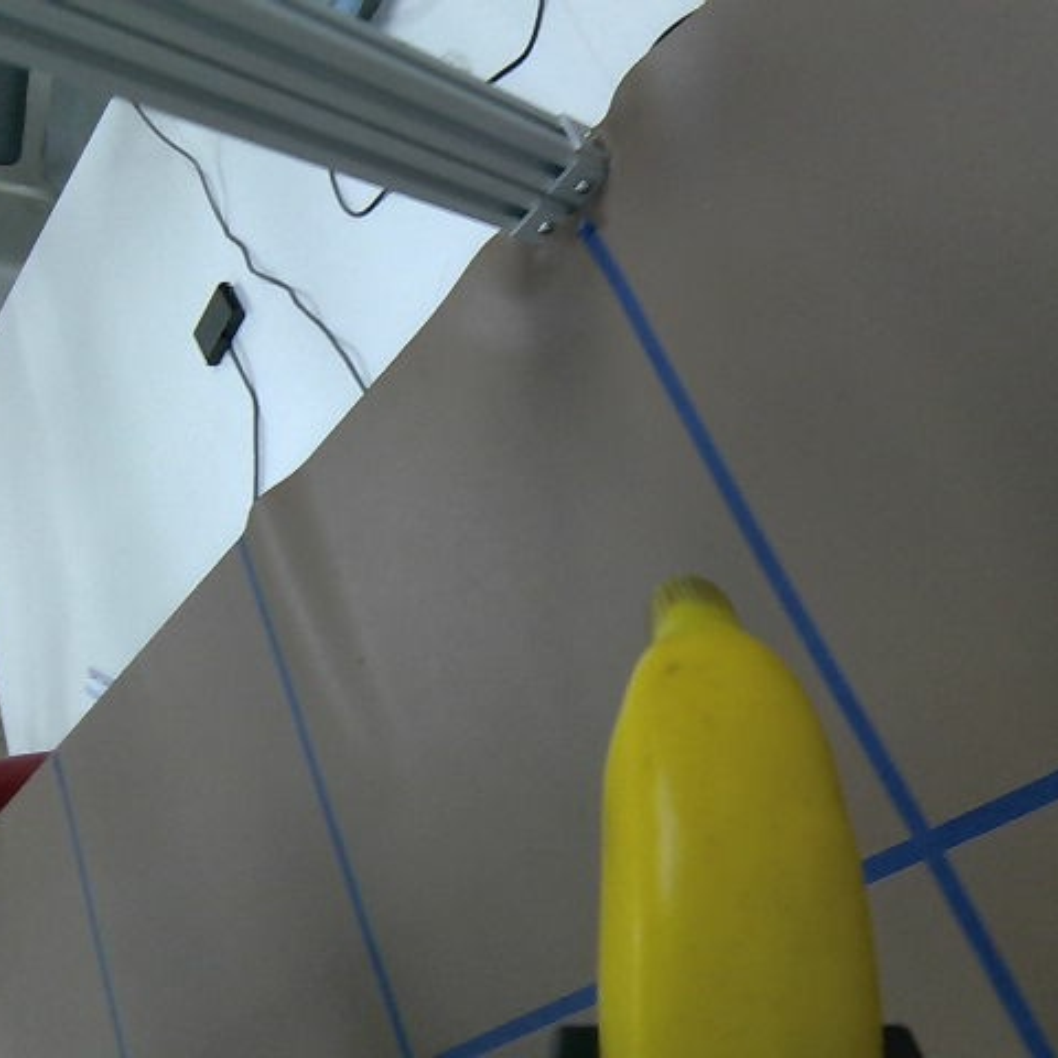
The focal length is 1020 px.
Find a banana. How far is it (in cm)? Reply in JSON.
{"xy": [735, 909], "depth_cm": 12.1}
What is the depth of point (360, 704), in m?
0.652
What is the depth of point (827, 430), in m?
0.454
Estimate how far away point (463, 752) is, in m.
0.593
